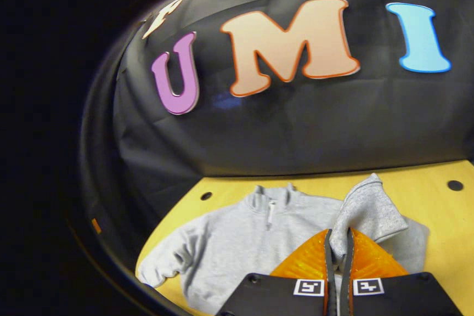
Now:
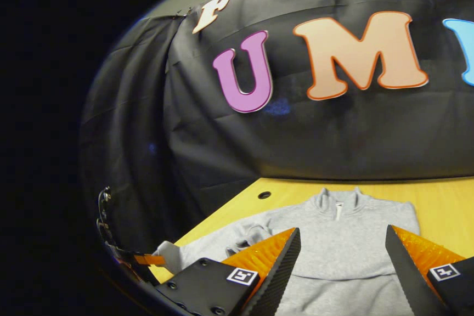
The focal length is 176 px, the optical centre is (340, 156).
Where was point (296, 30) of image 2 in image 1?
[223, 27]
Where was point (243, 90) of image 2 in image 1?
[175, 92]
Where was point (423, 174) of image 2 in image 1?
[359, 166]
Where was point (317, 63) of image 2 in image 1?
[240, 59]
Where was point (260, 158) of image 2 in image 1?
[199, 159]
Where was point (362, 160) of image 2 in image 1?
[293, 155]
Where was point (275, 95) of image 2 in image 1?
[202, 94]
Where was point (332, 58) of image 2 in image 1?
[255, 52]
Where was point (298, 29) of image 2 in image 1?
[225, 25]
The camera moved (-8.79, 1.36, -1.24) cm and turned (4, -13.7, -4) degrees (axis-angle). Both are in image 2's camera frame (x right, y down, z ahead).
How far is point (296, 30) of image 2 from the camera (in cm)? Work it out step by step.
Same point in image 1: (223, 27)
Lens distortion: too large to triangulate
Depth by eye ≈ 38.3 cm
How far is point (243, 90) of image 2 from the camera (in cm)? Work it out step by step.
Same point in image 1: (175, 92)
Lens distortion: too large to triangulate
Depth by eye ≈ 50.0 cm
